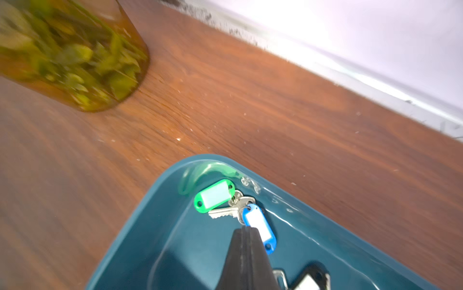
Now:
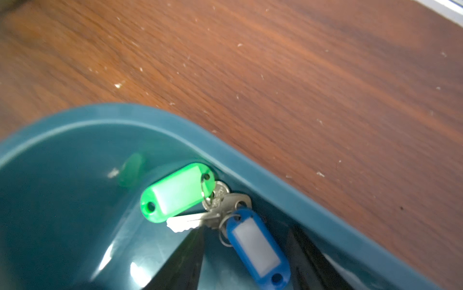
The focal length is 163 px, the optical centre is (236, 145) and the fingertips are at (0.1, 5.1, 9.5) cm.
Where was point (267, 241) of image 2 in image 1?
[265, 223]
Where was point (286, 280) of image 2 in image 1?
[273, 248]
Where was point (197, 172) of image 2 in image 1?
[225, 184]
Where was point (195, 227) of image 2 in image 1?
[224, 215]
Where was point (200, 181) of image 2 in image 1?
[227, 189]
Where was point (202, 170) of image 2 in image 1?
[228, 183]
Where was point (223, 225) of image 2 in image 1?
[240, 213]
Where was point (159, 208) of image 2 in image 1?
[204, 204]
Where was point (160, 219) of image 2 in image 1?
[204, 211]
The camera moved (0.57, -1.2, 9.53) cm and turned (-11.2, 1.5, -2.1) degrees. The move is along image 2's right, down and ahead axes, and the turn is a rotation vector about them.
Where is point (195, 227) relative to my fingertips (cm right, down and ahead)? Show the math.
Match in image 1: (224, 215)
Lens distortion: small
Without the rotation = (224, 215) rotated by (11.2, -1.5, 2.1) degrees = (219, 179)
Disparity in y = 179 - 227 = -48 px
Pixels from centre = 179 - 145 = 34 px
Depth = (focal length * move down - pixels from centre * move ahead) / disparity = (163 * (-1.2) - 34 * 9.53) / (-48) = (-195.6 - 324.02) / (-48) = -519.62 / (-48) = 10.8 cm
Right of the camera ≈ -2.7 cm
Down from the camera ≈ 5.1 cm
Offset = (right, down, depth) - fingertips = (-2.7, 5.1, 10.8) - (0.1, 5.1, 9.5) = (-2.8, 0.0, 1.3) cm
Between the fingers? maybe
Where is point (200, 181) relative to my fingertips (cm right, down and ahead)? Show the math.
Match in image 1: (227, 189)
Lens distortion: small, but non-square pixels can throw off triangulation
Estimated depth ≈ 9.6 cm
Right of the camera = (x - centre x) * depth / focal length = (200 - 236) * 9.6 / 163 = -2.1 cm
Down from the camera = (y - centre y) * depth / focal length = (181 - 145) * 9.6 / 163 = 2.1 cm
Offset = (right, down, depth) - fingertips = (-2.1, 2.1, 9.6) - (0.1, 5.1, 9.5) = (-2.2, -3.0, 0.1) cm
Between the fingers? no
